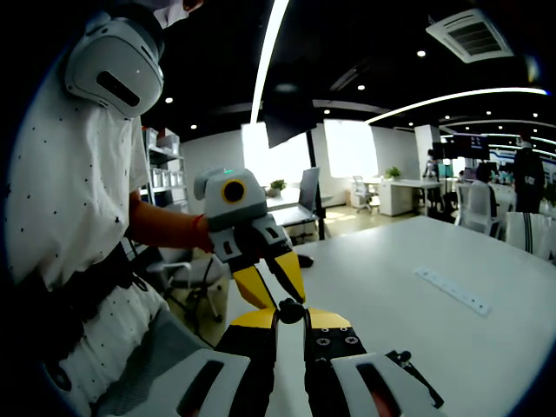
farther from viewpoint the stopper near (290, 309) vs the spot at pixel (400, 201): The spot at pixel (400, 201)
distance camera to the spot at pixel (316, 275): 0.58 metres
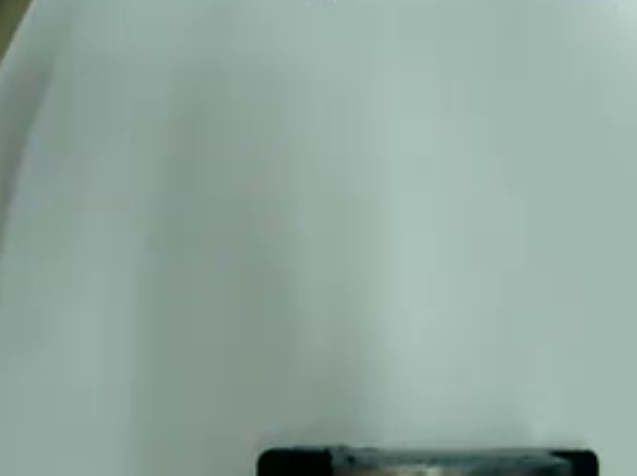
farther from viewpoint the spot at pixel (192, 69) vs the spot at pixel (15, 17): The spot at pixel (15, 17)
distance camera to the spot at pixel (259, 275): 0.21 metres
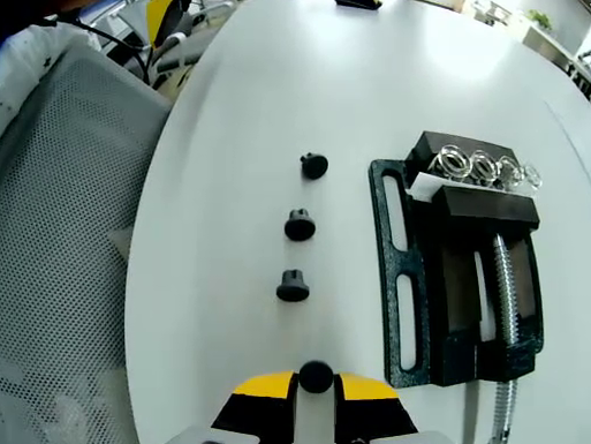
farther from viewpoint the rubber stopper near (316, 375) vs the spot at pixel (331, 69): The spot at pixel (331, 69)
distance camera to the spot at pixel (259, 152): 0.19 metres
